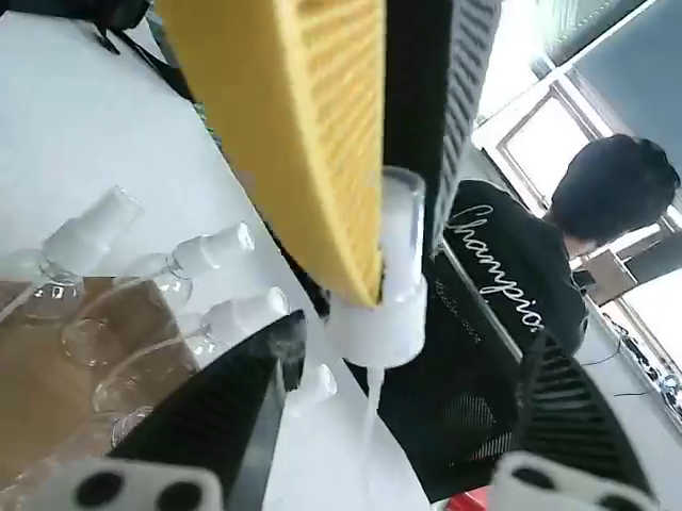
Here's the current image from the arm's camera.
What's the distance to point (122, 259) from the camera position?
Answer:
39.0cm
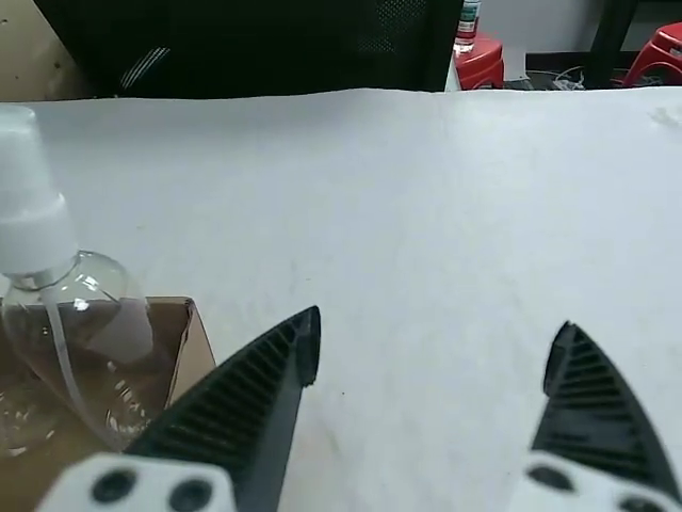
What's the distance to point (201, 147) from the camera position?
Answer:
39.1cm
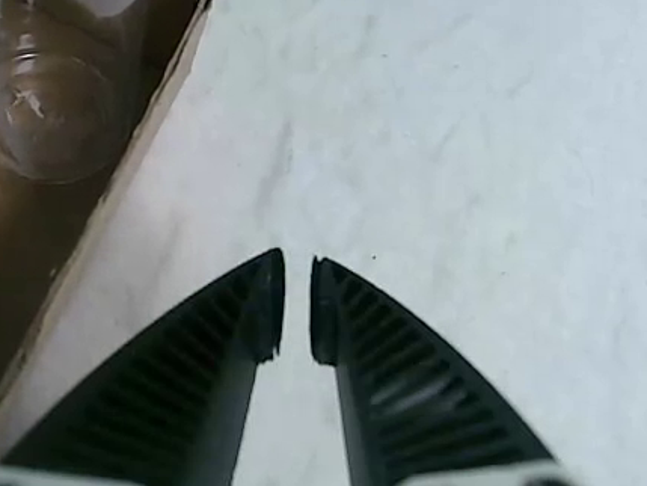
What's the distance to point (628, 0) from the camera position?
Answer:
31.1cm
